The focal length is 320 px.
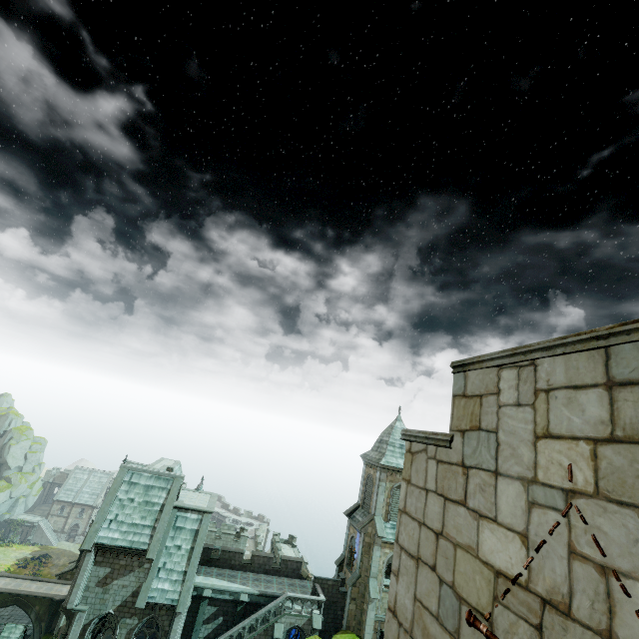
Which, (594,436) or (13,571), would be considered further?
(13,571)

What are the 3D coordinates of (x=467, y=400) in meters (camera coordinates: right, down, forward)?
(1.60, 0.88, 3.44)

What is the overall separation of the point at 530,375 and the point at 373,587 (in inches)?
1408

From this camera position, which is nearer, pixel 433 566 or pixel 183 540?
pixel 433 566

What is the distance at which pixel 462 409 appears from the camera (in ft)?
11.4

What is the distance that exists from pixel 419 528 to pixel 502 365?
2.10m

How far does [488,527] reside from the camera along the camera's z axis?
2750 mm

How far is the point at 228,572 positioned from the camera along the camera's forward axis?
31.9 m

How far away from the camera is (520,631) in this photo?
89.0 inches

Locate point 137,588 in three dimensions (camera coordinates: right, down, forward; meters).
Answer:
(-14.39, 21.25, 25.23)

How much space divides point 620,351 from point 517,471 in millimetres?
1206

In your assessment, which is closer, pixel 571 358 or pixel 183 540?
pixel 571 358

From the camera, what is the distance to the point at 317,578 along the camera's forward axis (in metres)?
31.1

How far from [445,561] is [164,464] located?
187 feet

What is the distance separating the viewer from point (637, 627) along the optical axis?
1.69 meters

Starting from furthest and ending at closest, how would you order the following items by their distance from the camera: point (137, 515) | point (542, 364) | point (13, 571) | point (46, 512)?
point (46, 512) → point (13, 571) → point (137, 515) → point (542, 364)

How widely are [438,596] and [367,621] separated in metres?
34.8

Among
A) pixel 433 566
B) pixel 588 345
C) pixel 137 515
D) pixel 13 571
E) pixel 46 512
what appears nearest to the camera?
pixel 588 345

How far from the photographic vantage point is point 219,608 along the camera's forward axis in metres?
28.6

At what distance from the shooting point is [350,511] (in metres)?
35.2

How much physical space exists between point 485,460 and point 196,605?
37.1 m

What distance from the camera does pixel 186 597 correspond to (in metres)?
25.6

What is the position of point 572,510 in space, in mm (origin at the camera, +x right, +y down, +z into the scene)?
(1697, 1282, 2143)
